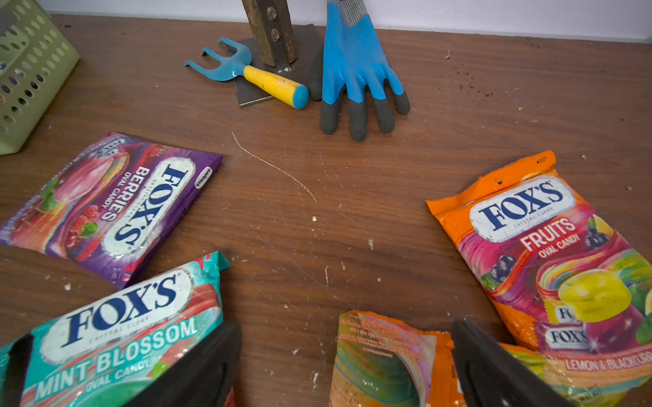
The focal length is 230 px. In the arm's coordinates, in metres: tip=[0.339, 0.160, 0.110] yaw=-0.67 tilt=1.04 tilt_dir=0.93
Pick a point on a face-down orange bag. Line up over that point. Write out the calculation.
Face-down orange bag: at (381, 363)
Spot straight below the gripper: (342, 346)
Offset right in the image ≈ 0.025 m
Offset up in the image ≈ -0.009 m
Image right, in the arm's axes = (cos(yaw), sin(yaw)) = (cos(-0.67), sin(-0.67)) = (0.784, -0.621)
Image up, in the arm's axes = (-sin(yaw), cos(yaw)) = (0.621, 0.784)
Move = offset right * image right + offset up * image up = 0.025 * (0.784, -0.621) + (-0.009) * (0.621, 0.784) = (0.014, -0.023) m
Goal = tip + move = (0.339, 0.160) + (0.014, -0.023) = (0.353, 0.137) m
Distance to move = sqrt(0.014^2 + (-0.023)^2) = 0.027 m
Lined up already (within 0.02 m)? 0.027 >= 0.02, so no
